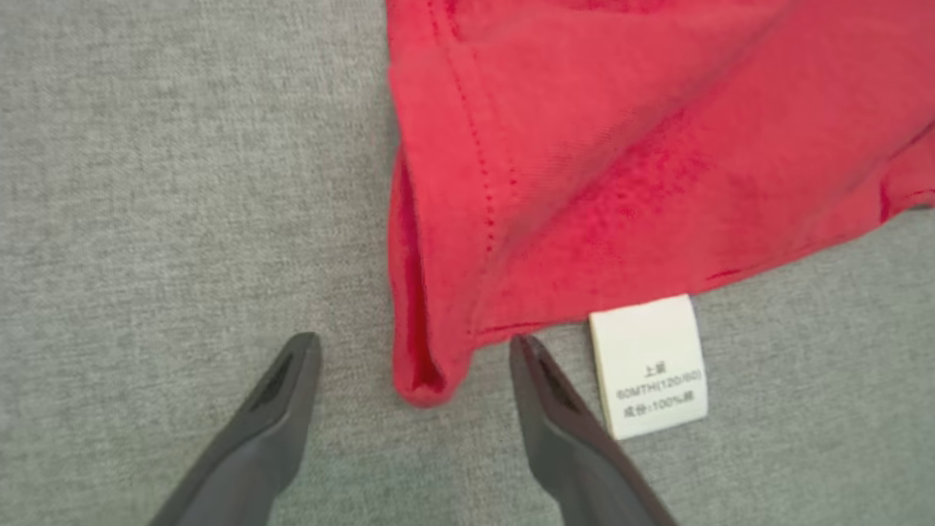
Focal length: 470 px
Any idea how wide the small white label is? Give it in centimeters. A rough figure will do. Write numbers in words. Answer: Three centimetres.
